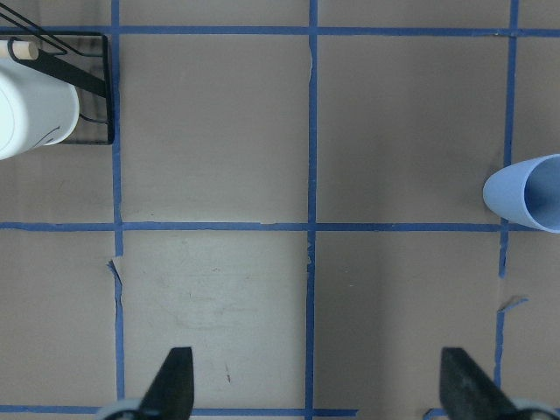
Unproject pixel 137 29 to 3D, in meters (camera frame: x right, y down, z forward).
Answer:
(-0.175, -0.221, 0.492)

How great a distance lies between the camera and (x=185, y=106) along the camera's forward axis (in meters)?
0.498

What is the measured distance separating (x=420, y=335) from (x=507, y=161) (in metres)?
0.243

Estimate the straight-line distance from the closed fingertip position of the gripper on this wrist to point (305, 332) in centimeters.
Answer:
37.0

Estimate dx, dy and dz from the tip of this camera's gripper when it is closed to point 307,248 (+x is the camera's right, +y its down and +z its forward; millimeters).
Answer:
(19, -12, 349)

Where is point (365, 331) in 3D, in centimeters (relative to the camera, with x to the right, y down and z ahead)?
(10.6, 15.2, 51.6)

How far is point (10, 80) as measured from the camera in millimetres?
336

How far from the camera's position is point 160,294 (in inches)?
20.21

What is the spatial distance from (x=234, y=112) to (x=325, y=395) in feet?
1.236

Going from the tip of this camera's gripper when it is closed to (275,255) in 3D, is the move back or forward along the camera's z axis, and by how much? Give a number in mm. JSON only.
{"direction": "forward", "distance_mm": 350}

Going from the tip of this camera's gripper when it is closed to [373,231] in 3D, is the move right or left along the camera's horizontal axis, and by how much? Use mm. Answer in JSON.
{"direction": "right", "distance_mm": 101}

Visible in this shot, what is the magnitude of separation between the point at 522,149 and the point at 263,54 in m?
0.340

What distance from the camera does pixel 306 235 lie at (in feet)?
1.668

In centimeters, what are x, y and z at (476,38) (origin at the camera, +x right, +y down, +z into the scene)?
(23.6, -21.1, 49.3)

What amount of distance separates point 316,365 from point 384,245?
176 mm

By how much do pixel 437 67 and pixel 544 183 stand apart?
18.5 centimetres

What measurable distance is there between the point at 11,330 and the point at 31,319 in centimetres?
2.9

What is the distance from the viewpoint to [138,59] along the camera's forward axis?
49.4 cm

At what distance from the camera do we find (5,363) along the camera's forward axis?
20.41 inches

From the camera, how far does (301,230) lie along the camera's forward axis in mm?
508

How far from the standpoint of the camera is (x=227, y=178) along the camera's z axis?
19.84 inches

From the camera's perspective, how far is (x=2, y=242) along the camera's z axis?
0.509 meters
